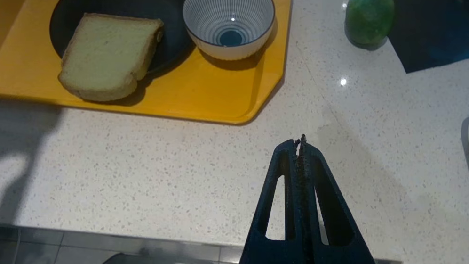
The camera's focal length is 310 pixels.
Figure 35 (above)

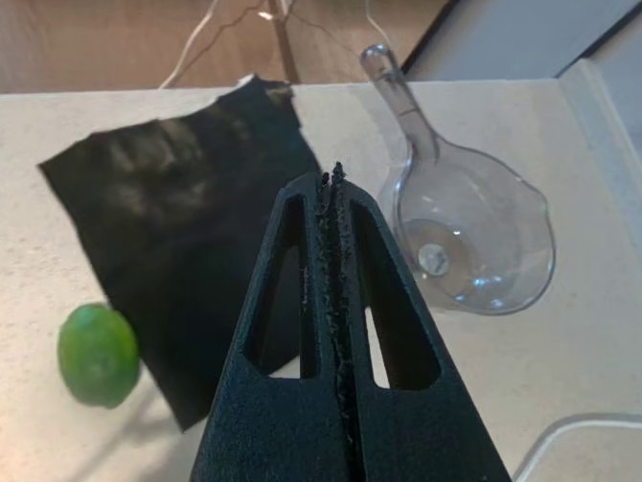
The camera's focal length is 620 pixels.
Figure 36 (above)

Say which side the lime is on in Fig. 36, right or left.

Left.

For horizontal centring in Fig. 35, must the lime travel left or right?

Left.

